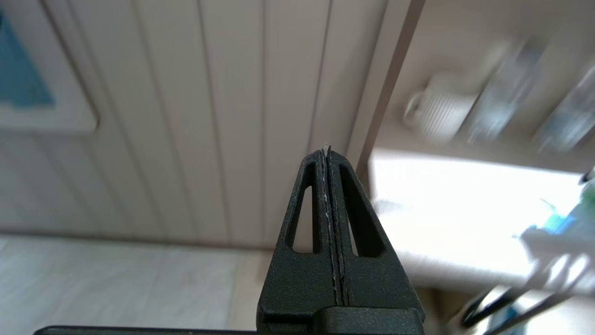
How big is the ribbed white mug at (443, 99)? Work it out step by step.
True size ~ 14.8 cm
Endpoints: (419, 137), (458, 76)
Size in the image = sqrt((458 - 419)**2 + (137 - 76)**2) = 72 px
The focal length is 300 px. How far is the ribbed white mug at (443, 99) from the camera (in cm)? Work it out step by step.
Depth = focal length * true size / size in the image = 300 * 14.8 / 72 = 61.7 cm
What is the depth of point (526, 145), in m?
0.61
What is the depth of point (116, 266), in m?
1.13
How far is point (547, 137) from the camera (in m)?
0.63
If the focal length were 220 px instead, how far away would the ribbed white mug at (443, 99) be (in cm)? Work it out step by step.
Depth = focal length * true size / size in the image = 220 * 14.8 / 72 = 45.2 cm
